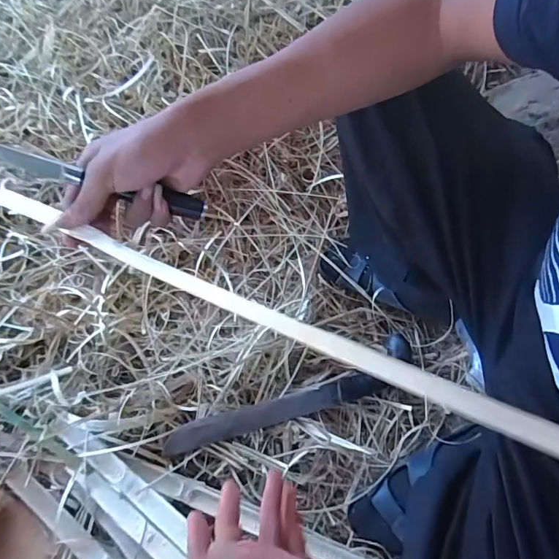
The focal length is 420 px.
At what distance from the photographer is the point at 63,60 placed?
0.698 meters

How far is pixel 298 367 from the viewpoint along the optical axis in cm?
65.8

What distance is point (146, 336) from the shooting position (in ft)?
2.175

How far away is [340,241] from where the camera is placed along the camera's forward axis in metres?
0.703

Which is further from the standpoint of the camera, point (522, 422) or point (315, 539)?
point (315, 539)

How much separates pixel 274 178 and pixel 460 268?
38.4 cm

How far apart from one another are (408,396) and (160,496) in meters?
0.377

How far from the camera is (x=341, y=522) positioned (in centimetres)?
63.1

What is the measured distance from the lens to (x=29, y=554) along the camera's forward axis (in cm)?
64.3

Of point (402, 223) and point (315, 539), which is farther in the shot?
point (315, 539)

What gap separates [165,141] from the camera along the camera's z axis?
0.313 meters

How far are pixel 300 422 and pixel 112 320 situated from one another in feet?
1.015

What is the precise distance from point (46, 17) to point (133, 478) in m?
0.721

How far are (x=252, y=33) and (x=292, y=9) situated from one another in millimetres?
83

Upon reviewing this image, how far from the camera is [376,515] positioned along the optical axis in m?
0.597

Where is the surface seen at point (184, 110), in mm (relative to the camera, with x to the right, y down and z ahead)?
(-68, -125, 306)

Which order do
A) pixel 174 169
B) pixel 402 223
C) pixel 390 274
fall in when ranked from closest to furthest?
pixel 174 169 < pixel 402 223 < pixel 390 274

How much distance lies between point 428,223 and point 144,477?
0.522 meters

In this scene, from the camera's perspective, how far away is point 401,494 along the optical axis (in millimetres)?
580

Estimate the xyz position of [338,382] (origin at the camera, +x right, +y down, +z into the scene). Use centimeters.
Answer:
(9.4, 15.4, 64.0)

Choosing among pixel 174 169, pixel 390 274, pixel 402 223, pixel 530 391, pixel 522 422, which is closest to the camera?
pixel 522 422

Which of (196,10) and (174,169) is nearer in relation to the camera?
(174,169)

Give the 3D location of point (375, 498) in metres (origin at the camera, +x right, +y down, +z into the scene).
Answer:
(0.139, 0.302, 0.596)
